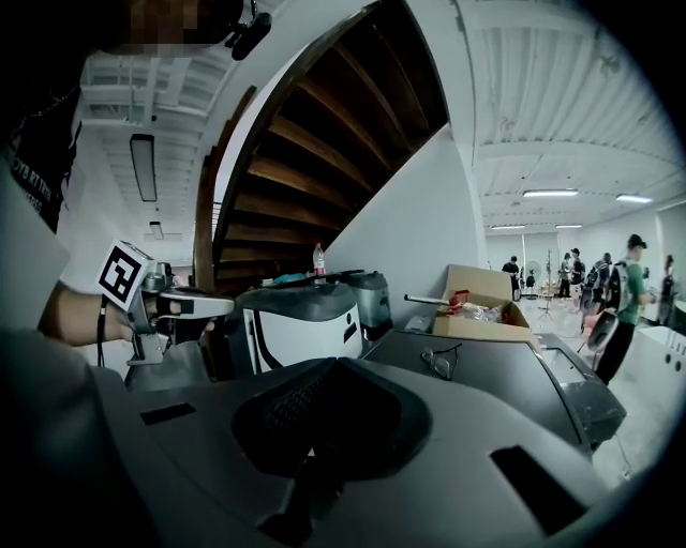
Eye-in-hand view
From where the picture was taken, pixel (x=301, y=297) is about 24 in away.
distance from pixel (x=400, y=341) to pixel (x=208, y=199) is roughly 69 in
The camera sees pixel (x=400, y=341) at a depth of 24 in.
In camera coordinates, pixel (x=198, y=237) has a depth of 42 in.
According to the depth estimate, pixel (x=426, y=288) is 58 in from the camera.
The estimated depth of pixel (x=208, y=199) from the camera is 43 in.
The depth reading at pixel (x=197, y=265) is 42 in.
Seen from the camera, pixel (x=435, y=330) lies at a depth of 29 in.
